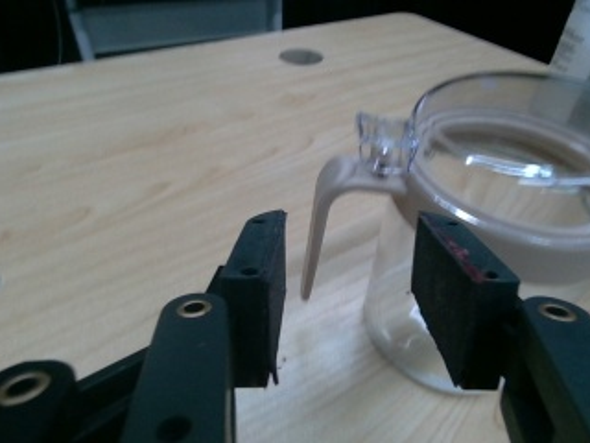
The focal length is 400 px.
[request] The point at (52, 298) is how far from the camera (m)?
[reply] It's roughly 0.201 m from the lens.
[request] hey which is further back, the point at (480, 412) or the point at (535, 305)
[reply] My answer is the point at (480, 412).
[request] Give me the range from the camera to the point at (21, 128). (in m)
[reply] Its depth is about 0.316 m.
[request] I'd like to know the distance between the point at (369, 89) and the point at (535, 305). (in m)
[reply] Around 0.357 m.
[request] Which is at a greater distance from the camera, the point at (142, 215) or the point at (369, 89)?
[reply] The point at (369, 89) is further.
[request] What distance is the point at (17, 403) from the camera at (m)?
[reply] About 0.053 m from the camera.
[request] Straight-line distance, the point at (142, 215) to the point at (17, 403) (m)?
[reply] Around 0.203 m.
